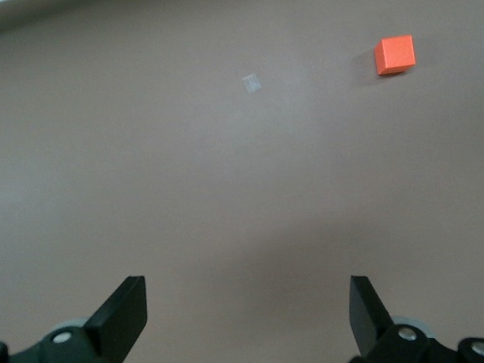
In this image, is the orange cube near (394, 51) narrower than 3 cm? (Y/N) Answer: N
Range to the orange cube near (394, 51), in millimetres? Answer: 557 mm
